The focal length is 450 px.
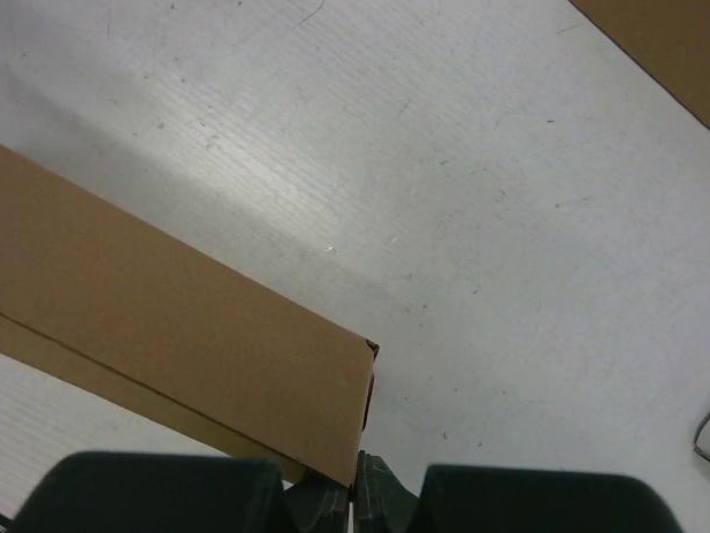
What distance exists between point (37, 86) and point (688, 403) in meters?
0.387

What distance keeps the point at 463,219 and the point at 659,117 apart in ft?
0.449

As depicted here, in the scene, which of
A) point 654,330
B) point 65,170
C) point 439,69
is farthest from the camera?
point 654,330

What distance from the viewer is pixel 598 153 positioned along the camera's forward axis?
25.6 cm

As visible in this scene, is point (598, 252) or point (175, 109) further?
point (598, 252)

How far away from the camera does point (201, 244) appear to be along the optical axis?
0.722 feet

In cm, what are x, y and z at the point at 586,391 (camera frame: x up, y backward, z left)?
(-7.1, -25.4, -13.0)

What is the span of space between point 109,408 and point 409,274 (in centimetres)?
16.0

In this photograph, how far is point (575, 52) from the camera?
0.835 feet

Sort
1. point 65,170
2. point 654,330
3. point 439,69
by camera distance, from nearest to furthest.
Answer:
point 65,170, point 439,69, point 654,330

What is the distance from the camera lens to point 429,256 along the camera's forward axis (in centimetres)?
24.0

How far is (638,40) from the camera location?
25.1 cm

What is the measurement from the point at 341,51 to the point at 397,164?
6.5 cm

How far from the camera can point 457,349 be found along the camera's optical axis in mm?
242

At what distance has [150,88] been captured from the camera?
217mm

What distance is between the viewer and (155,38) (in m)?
0.218

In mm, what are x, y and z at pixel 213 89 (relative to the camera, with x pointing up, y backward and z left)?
(88, -222, 70)

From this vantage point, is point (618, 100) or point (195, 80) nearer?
point (195, 80)

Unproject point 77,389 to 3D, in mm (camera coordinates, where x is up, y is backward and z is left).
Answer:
(-58, -211, 131)

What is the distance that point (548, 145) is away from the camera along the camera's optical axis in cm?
25.1

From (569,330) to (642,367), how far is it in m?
0.052

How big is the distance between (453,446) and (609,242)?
5.67 inches

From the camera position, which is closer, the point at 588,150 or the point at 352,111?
the point at 352,111
